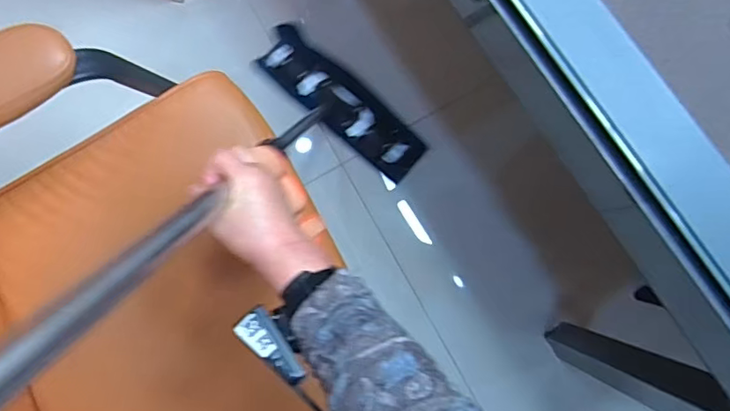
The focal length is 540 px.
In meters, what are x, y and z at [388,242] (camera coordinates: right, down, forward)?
(0.052, 0.081, 1.275)

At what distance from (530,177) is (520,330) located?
0.384 meters

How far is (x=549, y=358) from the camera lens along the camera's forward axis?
4.365ft

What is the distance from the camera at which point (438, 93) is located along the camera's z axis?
1275 millimetres

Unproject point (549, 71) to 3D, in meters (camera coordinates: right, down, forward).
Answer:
(0.166, -0.122, 0.489)

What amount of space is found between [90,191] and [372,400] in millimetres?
575

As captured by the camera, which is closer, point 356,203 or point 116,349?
point 116,349

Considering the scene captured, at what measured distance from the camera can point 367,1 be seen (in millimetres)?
1364

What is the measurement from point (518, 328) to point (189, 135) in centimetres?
93.9

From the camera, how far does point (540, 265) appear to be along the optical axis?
129.6 centimetres

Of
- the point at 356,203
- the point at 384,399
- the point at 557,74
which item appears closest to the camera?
the point at 384,399

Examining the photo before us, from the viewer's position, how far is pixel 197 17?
1.314 m

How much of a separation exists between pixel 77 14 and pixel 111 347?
0.971 m

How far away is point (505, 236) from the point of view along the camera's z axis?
1320mm

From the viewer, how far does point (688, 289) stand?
503 mm

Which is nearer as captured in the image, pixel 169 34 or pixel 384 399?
pixel 384 399

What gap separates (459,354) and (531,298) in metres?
0.261

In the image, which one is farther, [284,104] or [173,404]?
[284,104]

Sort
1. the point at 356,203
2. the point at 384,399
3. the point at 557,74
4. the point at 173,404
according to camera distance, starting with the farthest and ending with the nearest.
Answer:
the point at 356,203 > the point at 173,404 > the point at 557,74 > the point at 384,399

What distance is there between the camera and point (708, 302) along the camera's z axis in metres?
0.484

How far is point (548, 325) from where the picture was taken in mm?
1312

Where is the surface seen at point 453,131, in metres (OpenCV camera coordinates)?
(0.207, -0.177, 1.276)

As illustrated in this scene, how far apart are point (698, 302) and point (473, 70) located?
2.636 feet
